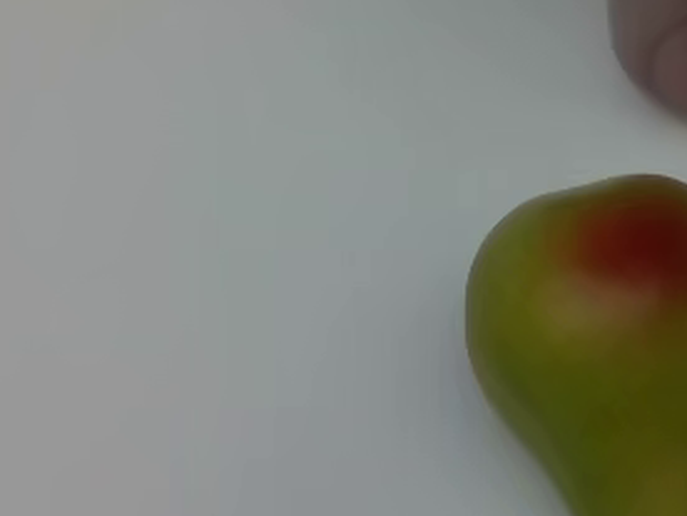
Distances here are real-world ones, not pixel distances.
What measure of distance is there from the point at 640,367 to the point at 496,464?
0.062m

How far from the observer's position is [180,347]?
40.8 cm

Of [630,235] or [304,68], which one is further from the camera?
[304,68]

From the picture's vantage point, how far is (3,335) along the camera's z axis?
0.416 metres

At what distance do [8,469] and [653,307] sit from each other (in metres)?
0.170

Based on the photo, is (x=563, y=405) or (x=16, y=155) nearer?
(x=563, y=405)

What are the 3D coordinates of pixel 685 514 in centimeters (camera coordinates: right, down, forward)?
(7.5, 5.6, 32.7)

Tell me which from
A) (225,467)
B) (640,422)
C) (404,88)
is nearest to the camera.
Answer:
(640,422)

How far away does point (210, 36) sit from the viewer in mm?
470

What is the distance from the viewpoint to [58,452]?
0.395 meters

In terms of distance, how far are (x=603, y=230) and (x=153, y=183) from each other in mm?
154

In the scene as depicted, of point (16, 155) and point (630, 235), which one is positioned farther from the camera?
point (16, 155)

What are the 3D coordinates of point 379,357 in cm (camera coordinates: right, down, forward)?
(0.9, 2.6, 39.9)

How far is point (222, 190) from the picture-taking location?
436 millimetres

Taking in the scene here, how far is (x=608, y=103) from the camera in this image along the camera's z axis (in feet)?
1.435

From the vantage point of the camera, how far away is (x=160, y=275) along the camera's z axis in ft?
1.383

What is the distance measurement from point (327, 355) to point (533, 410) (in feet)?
0.248

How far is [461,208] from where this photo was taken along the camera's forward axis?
0.423 m

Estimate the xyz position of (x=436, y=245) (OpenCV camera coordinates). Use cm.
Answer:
(2.6, -0.3, 41.7)

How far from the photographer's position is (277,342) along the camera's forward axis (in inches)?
15.96

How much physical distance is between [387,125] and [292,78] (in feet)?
0.115

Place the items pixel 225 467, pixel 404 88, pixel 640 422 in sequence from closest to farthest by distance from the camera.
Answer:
1. pixel 640 422
2. pixel 225 467
3. pixel 404 88

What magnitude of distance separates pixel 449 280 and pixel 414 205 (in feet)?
0.091
